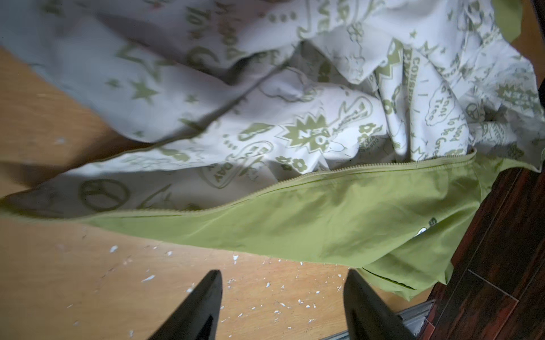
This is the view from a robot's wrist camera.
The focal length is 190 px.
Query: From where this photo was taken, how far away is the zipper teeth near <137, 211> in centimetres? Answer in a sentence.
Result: In camera coordinates, the zipper teeth near <137, 211> has a depth of 15.2 cm.
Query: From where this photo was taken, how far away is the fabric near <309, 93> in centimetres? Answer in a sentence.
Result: In camera coordinates, the fabric near <309, 93> has a depth of 13.4 cm.
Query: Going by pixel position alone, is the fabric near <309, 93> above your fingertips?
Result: Yes.
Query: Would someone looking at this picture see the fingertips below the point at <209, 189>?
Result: Yes.
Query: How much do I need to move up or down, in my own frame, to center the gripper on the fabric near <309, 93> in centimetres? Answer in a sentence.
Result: On the wrist cam picture, the fabric near <309, 93> is away from where the fingers aim, vertically, by 7.4 cm up.
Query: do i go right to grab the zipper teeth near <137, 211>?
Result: no
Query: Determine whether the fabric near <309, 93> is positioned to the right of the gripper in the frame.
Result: yes
